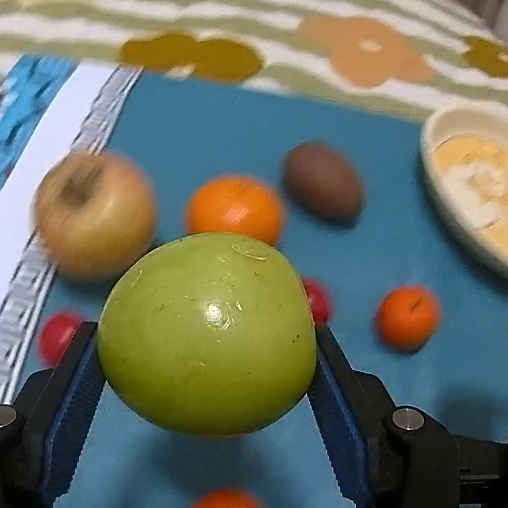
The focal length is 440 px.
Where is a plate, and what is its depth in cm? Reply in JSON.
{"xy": [484, 124], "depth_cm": 36.5}
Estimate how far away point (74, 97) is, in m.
0.365
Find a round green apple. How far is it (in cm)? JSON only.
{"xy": [206, 333], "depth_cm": 9.0}
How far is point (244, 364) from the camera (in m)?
0.089
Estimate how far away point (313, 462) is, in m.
0.204
